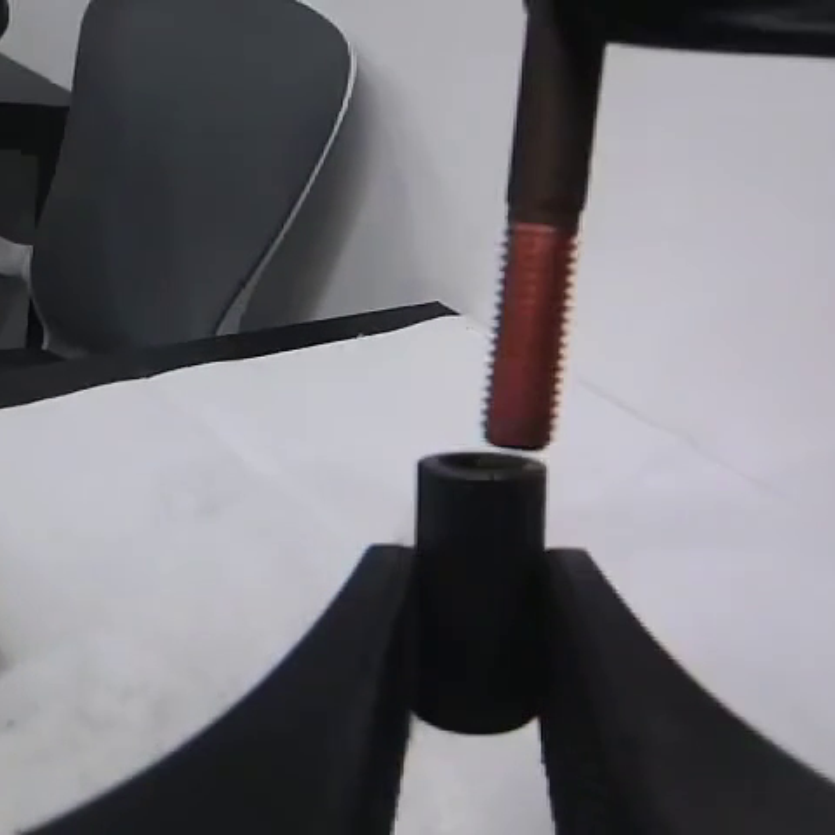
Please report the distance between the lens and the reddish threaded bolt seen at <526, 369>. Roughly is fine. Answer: 4 in
